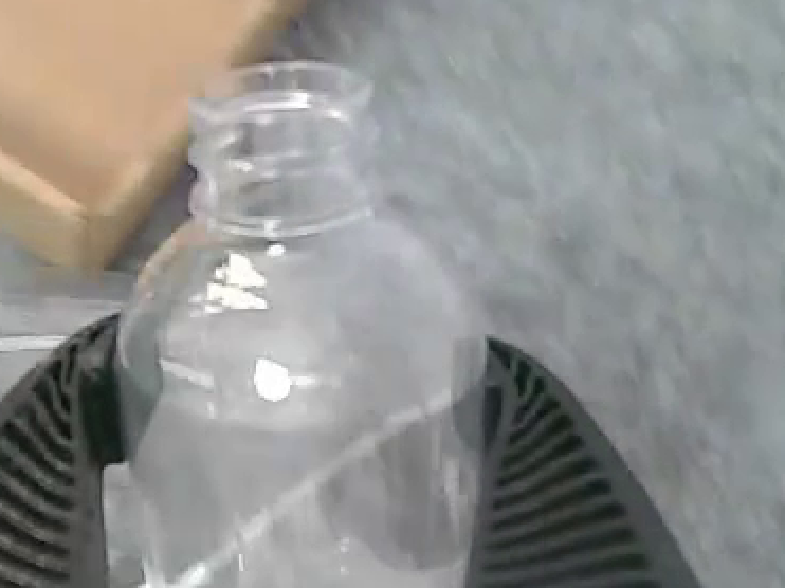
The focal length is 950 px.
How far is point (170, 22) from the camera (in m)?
0.296
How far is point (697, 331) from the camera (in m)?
0.290
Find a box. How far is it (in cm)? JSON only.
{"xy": [13, 30], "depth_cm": 28.5}
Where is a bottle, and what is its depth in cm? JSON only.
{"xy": [303, 352], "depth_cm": 11.5}
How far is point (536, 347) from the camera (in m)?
0.278
